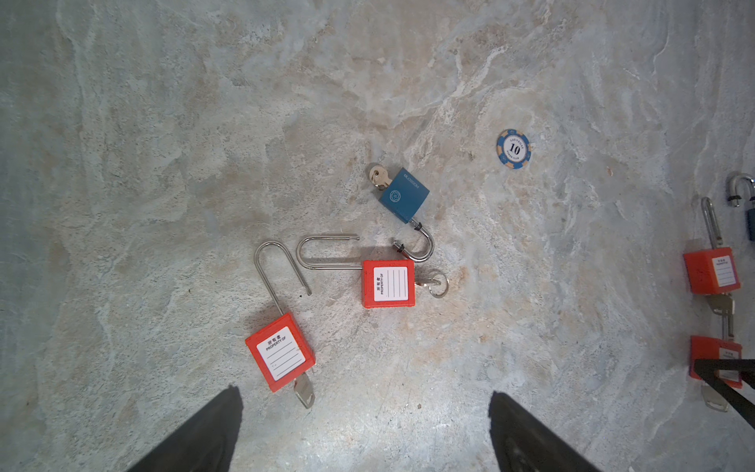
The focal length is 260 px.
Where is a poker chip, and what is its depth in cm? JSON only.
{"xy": [512, 144], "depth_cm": 28.2}
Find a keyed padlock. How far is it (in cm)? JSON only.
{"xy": [389, 281], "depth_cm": 22.8}
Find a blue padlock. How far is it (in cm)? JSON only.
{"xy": [405, 194], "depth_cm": 24.4}
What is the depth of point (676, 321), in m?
0.305
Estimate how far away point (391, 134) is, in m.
0.263
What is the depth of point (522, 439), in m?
0.075
